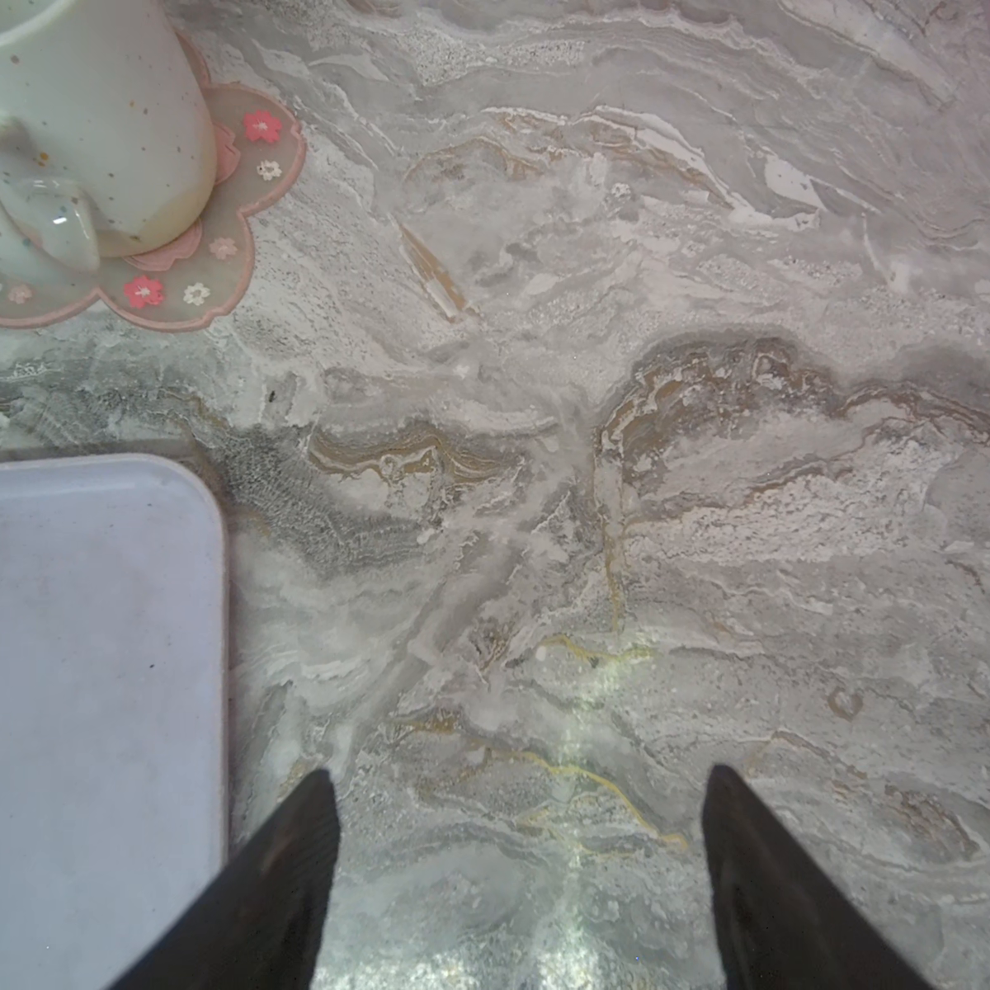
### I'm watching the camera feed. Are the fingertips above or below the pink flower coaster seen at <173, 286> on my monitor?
below

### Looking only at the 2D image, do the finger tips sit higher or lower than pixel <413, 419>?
lower

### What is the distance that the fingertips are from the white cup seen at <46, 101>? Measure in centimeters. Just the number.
21.7

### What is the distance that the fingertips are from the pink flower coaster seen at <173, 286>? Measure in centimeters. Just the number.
24.1

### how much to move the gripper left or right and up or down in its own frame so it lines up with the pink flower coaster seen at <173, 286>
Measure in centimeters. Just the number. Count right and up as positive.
[-14.3, 5.0]

